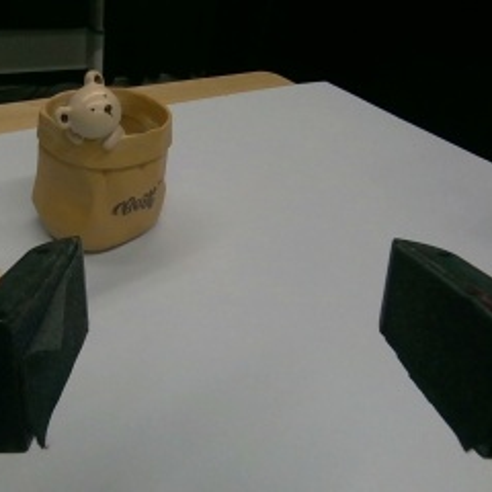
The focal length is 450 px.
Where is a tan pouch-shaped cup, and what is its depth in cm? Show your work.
Location: (103, 185)
Edge pixels: (37, 157), (164, 165)
Size in the image = √((164 − 37)² + (165 − 157)²) = 127 px
Real size ≈ 7.4 cm
Distance from the camera = focal length × real size / size in the image = 450 × 7.4 / 127 = 26.2 cm
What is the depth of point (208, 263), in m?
0.290
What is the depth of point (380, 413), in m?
0.222
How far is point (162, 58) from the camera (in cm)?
228.5
